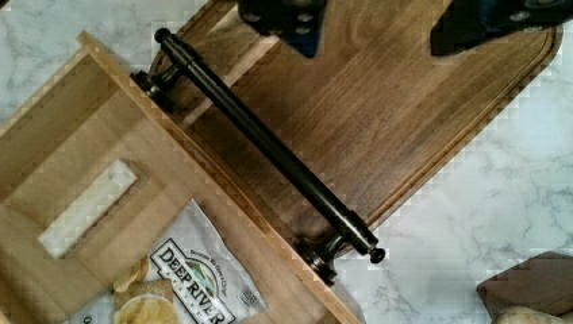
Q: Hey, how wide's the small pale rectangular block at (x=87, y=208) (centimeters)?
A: 2.9
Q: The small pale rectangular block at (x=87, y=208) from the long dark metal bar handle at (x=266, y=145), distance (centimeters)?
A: 19.4
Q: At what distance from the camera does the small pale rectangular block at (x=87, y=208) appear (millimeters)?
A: 417
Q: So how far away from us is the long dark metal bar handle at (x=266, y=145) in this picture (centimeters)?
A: 38.4
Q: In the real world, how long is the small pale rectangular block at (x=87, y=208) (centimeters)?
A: 11.8
